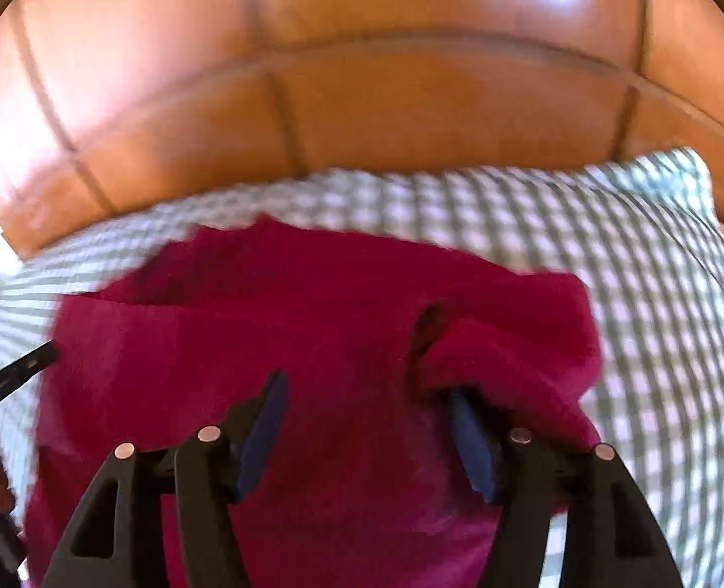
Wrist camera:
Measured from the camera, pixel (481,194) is 9.9 in away.
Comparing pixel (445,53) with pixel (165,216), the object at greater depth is pixel (165,216).
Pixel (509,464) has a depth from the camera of 2.5 in.
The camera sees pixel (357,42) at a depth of 9.3 in.
